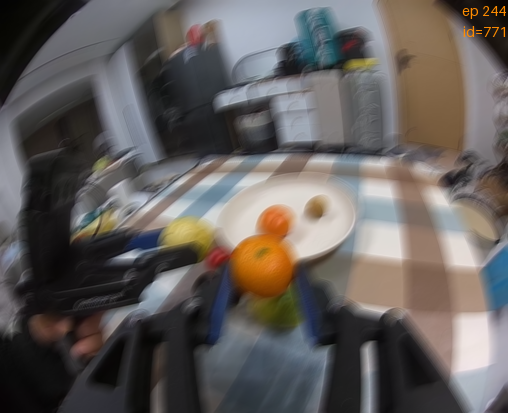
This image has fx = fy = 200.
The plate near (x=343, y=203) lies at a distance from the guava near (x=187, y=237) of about 221 millimetres.
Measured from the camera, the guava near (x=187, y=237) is 165 millimetres away.
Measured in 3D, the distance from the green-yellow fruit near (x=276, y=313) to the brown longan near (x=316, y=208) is 163 millimetres.
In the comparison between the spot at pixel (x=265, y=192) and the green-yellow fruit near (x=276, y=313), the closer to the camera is the green-yellow fruit near (x=276, y=313).
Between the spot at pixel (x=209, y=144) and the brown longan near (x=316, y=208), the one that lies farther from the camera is the spot at pixel (x=209, y=144).
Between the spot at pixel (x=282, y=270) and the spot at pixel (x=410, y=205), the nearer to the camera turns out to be the spot at pixel (x=282, y=270).
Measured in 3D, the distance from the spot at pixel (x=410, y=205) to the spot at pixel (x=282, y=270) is 273 millimetres.
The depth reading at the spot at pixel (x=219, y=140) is 2055 millimetres.
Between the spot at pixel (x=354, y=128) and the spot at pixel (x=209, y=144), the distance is 1621 millimetres.
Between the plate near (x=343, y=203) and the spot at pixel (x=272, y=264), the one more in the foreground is the spot at pixel (x=272, y=264).
